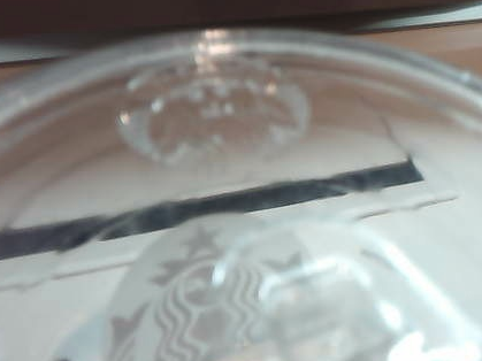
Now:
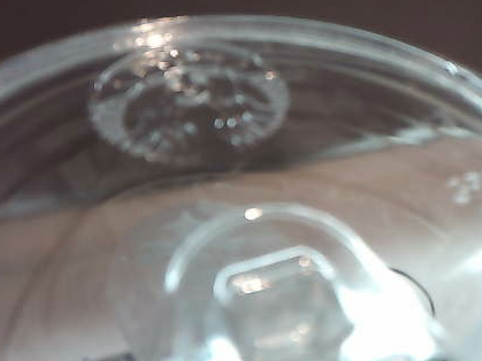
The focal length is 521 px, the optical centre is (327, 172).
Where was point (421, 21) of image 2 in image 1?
out of view
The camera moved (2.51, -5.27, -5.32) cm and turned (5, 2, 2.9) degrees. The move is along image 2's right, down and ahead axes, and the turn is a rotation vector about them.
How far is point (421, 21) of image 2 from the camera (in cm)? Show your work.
Same point in image 1: out of view, so can't triangulate
Depth by eye ≈ 37.0 cm
